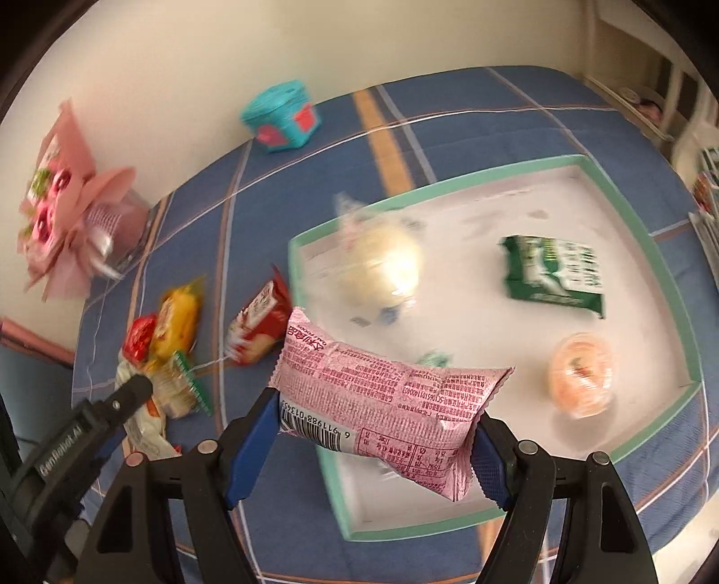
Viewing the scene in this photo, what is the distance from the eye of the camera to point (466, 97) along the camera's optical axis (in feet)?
0.894

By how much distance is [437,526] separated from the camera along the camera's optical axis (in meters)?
0.125

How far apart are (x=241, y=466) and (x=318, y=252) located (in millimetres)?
199

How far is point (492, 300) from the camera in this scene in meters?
0.183

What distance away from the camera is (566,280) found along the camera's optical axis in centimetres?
14.4

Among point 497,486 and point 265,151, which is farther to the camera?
point 265,151

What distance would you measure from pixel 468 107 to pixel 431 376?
1.155ft

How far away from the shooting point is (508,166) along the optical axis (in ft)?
0.610

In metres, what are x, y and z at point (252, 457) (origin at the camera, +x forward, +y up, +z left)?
(0.075, -0.045, 0.036)

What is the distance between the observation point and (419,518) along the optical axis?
0.481 ft

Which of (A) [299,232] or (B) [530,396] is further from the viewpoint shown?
(A) [299,232]

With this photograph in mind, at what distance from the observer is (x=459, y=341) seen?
0.181m

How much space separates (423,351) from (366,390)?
9.8cm

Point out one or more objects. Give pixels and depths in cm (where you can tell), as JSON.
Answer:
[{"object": "green-rimmed white tray", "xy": [610, 224]}, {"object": "pink snack packet", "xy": [386, 395], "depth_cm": 9.4}, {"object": "pink flower bouquet", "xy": [68, 207]}, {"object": "red packet", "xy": [258, 327], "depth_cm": 19.7}, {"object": "teal toy box", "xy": [282, 116], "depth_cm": 27.1}, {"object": "green packet", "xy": [554, 271], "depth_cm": 14.8}]

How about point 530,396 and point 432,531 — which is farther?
point 530,396

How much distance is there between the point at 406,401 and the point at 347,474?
0.115m

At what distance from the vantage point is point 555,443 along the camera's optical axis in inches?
5.40

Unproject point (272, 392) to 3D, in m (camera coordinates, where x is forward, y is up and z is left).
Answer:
(0.104, -0.031, 0.037)
